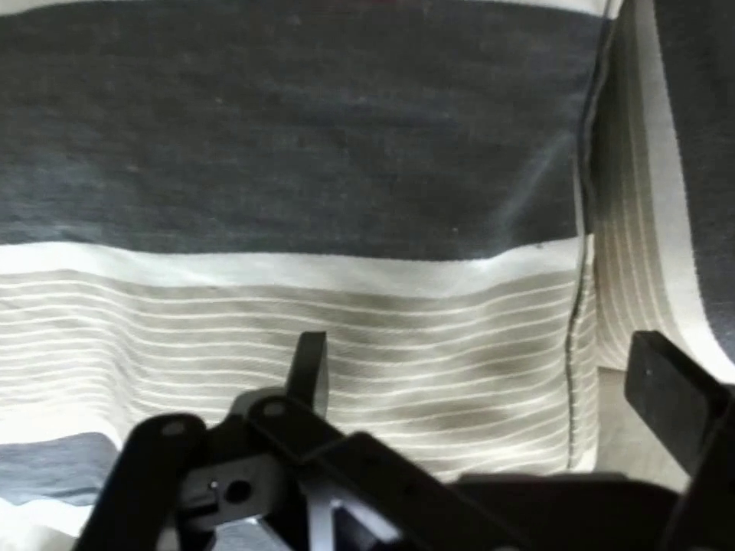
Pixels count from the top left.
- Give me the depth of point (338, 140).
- approximately 16.3 cm
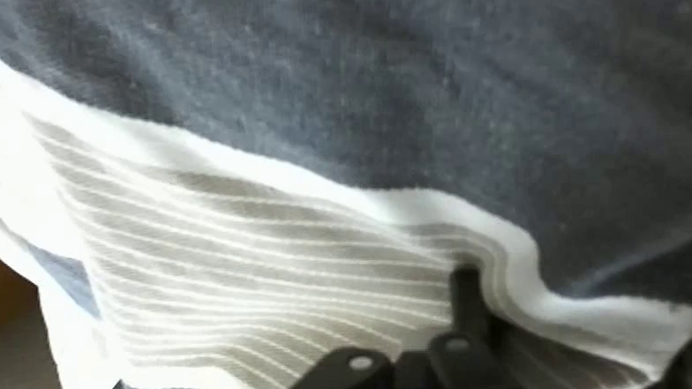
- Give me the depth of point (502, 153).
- approximately 12.3 cm
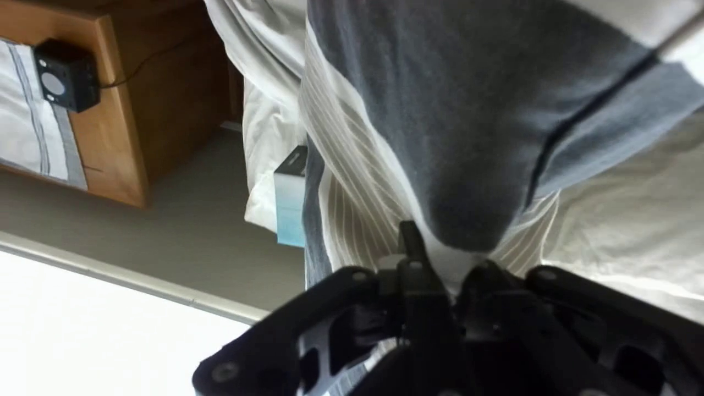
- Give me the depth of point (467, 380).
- approximately 7.3 cm
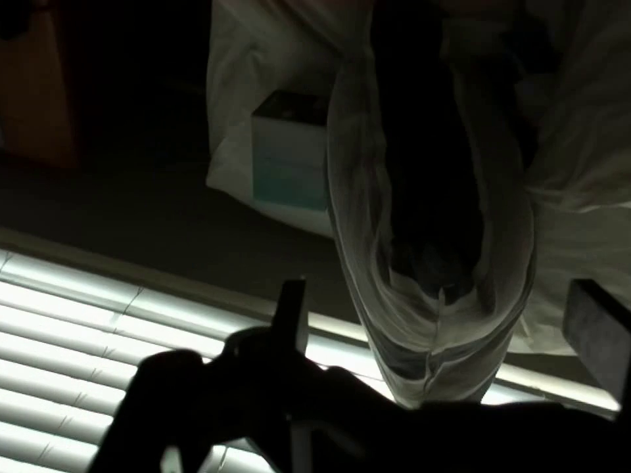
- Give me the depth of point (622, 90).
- approximately 39.2 cm
